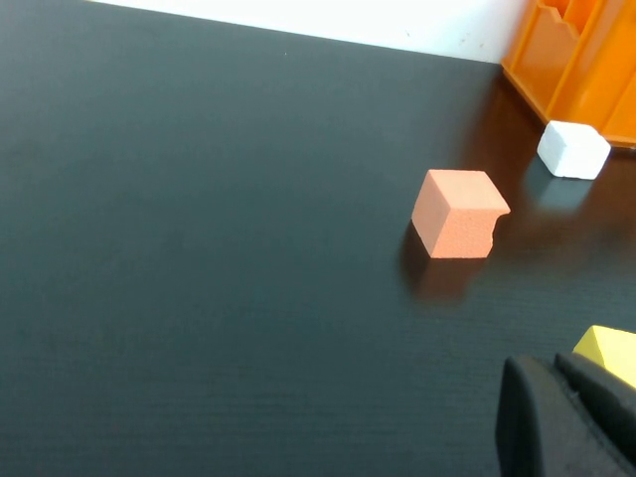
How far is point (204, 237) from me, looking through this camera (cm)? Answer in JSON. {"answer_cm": 32.2}
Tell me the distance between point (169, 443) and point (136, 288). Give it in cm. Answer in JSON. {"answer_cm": 8.4}
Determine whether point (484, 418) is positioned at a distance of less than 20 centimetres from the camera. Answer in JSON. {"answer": false}
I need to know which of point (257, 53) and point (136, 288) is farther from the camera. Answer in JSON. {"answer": "point (257, 53)"}
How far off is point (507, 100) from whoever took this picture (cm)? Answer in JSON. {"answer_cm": 53.8}
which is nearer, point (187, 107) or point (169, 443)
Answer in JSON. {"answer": "point (169, 443)"}
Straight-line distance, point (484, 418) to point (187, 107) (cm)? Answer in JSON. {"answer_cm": 28.5}
